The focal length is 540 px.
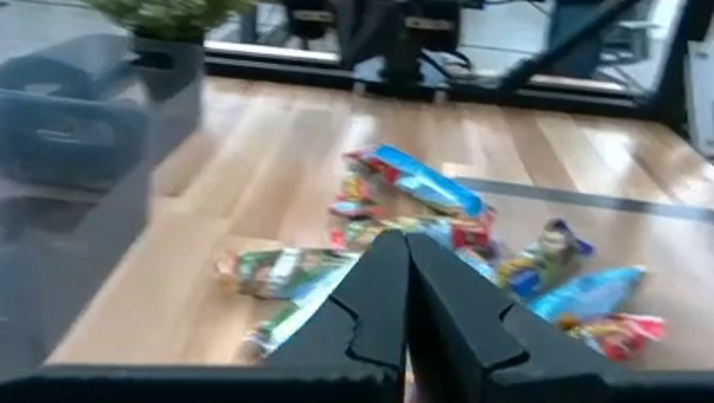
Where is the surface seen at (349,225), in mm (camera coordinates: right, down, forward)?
(-6, 19, 436)

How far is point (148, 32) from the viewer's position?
59.6 centimetres

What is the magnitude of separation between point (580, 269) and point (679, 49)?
482 millimetres

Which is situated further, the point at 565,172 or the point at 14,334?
the point at 565,172

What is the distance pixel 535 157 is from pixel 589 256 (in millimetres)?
201

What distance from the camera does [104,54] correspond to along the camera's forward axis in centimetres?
62.1

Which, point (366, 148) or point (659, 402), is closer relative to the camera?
point (659, 402)

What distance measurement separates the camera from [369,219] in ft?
1.471

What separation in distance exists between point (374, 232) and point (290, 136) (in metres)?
0.223

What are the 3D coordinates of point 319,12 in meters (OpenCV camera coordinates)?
(-0.040, -0.201, 0.565)

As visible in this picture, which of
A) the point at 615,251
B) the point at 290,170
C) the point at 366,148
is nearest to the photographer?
the point at 615,251

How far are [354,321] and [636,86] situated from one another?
0.867 m

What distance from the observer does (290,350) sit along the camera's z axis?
6.2 centimetres

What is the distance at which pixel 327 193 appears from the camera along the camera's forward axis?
1.621 ft

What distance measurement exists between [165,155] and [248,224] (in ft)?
0.494

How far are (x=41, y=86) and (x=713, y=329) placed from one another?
2.035 ft

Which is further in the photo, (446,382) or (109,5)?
(109,5)

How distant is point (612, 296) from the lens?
1.163 ft

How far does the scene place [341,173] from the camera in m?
0.532

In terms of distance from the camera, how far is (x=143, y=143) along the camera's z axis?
41.4cm

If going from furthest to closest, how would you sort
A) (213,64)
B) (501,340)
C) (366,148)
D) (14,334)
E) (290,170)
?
(213,64)
(366,148)
(290,170)
(14,334)
(501,340)

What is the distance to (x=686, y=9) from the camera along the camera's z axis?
0.697 m

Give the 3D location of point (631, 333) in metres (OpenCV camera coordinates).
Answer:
(0.164, 0.079, 0.327)
